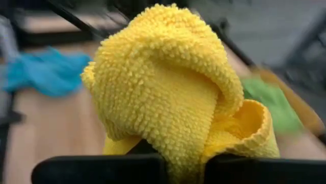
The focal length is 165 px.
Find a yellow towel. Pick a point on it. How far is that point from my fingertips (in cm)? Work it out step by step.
Where the fingertips would meet: at (180, 120), depth ≈ 10.9 cm
Yellow towel: at (168, 153), depth ≈ 6.2 cm
Ahead = object depth - fingertip depth = 6.2 - 10.9 = -4.7 cm
Right of the fingertips ≈ -0.9 cm
Down from the fingertips ≈ 0.4 cm
Total distance = sqrt(ahead^2 + right^2 + down^2) = sqrt((-4.7)^2 + (-0.9)^2 + 0.4^2) = 4.8 cm
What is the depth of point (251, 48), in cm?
219.6
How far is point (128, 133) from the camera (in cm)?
7.7
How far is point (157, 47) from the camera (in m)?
0.067
